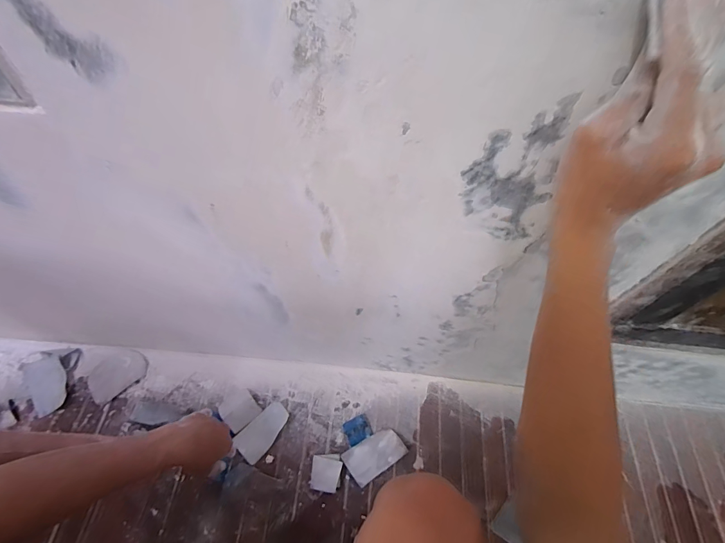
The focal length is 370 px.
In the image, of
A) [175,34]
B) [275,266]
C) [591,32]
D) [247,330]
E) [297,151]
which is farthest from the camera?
[247,330]

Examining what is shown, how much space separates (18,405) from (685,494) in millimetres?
1174

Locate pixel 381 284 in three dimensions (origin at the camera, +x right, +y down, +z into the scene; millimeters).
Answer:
(23, 16, 456)

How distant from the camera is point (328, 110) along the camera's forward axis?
267 mm

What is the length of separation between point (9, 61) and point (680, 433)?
3.467ft

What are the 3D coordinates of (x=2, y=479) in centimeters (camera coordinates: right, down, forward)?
(-28.0, 16.2, 28.9)

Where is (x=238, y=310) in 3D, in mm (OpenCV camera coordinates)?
(-187, 59, 559)

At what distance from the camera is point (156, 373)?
0.697m

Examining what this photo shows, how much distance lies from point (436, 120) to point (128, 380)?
2.297ft

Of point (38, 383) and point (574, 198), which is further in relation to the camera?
point (38, 383)

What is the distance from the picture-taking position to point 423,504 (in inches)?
10.10

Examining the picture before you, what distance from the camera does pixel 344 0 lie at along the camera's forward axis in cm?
20.8

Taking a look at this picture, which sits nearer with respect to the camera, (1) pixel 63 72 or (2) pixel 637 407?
(1) pixel 63 72

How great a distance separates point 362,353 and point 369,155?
0.443 m

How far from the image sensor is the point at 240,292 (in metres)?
0.509

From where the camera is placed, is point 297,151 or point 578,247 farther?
point 297,151

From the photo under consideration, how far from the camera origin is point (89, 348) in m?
0.707

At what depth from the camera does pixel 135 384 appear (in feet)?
2.220

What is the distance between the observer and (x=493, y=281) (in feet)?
1.413

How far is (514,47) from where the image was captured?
218 millimetres

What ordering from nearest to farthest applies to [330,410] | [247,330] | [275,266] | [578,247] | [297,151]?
[578,247], [297,151], [275,266], [247,330], [330,410]

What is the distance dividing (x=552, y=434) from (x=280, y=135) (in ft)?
0.989

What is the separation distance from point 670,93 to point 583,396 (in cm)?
19.3
